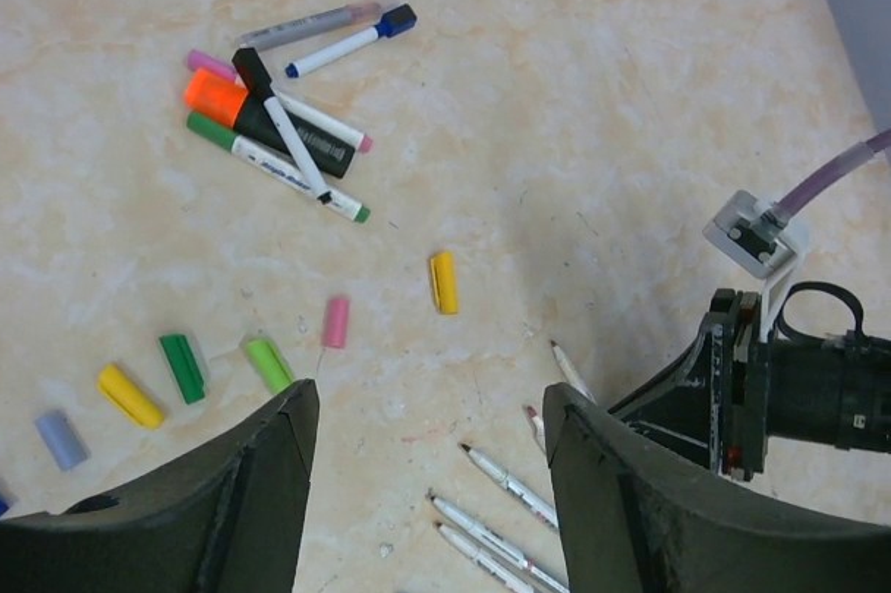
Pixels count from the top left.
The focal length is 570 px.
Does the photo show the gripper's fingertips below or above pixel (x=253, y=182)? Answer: The gripper's fingertips appear below pixel (x=253, y=182) in the photo.
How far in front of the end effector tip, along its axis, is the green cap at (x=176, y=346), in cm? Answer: The green cap at (x=176, y=346) is 11.3 cm ahead.
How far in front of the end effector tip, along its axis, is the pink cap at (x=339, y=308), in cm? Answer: The pink cap at (x=339, y=308) is 15.4 cm ahead.
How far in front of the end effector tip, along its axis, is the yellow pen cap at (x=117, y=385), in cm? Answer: The yellow pen cap at (x=117, y=385) is 8.9 cm ahead.
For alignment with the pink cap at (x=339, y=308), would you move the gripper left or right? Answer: Left, judging by the image.
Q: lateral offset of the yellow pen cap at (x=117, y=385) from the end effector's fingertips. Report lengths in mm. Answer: Roughly 170 mm to the left.
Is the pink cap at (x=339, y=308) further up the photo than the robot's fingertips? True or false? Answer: True.
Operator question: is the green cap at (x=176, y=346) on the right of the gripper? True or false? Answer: False.
